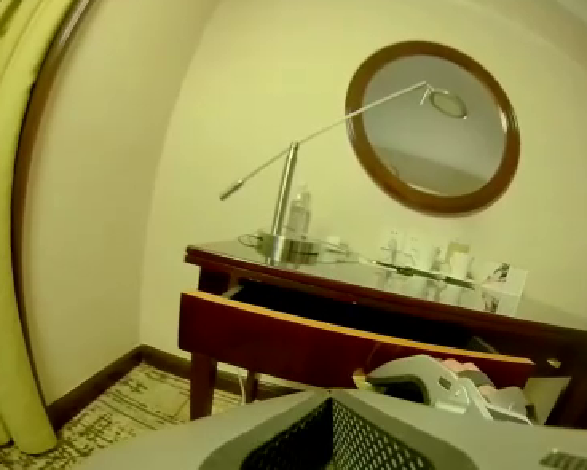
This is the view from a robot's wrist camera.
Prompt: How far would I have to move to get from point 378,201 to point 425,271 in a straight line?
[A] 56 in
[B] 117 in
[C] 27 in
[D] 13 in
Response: [D]

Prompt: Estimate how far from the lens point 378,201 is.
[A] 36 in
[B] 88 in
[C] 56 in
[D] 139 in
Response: [A]

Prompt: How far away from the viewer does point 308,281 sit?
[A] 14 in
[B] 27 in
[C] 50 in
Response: [A]

